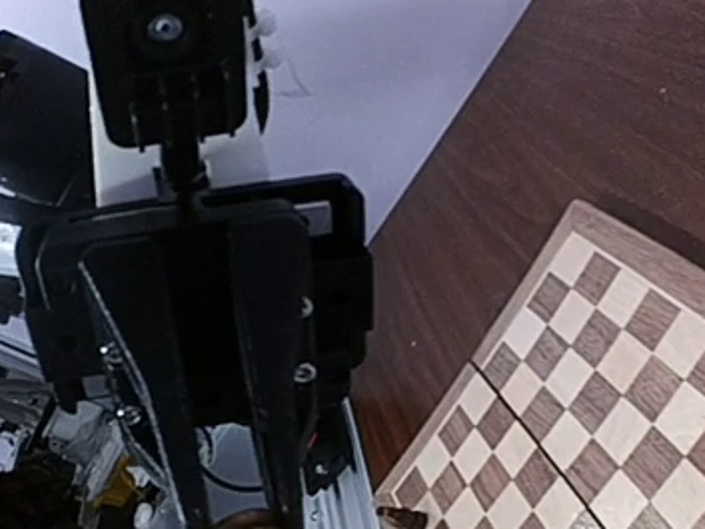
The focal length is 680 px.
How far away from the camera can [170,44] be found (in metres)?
0.139

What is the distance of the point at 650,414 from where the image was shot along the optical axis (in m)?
0.345

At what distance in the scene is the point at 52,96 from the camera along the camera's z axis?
22.4 centimetres

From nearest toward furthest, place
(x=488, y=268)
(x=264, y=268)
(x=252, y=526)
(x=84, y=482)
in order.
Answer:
(x=252, y=526), (x=264, y=268), (x=488, y=268), (x=84, y=482)

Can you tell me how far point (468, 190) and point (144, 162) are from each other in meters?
0.509

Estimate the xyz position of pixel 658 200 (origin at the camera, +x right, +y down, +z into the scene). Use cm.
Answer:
(21.3, -4.4, 43.8)

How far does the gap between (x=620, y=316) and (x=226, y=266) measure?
30.1cm

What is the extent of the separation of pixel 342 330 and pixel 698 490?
0.221m

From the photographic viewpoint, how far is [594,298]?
0.423 meters

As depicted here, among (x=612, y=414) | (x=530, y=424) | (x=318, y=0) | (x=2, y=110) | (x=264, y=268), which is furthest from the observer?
(x=318, y=0)

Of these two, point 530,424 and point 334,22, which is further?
point 334,22

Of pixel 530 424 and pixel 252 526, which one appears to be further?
pixel 530 424

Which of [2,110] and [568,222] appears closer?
[2,110]

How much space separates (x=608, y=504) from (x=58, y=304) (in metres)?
0.305

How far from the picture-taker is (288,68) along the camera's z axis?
73.4 cm

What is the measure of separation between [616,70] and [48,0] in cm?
57.0

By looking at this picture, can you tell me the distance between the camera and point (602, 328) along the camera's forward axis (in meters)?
0.405

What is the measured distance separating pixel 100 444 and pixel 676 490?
39.26 inches

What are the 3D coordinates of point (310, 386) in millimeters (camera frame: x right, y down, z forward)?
(-11, 33, 183)

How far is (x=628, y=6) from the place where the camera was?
21.27 inches

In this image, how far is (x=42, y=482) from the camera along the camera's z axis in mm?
1498

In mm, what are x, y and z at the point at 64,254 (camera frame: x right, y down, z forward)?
(-73, -3, 163)

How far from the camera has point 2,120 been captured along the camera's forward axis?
8.43 inches
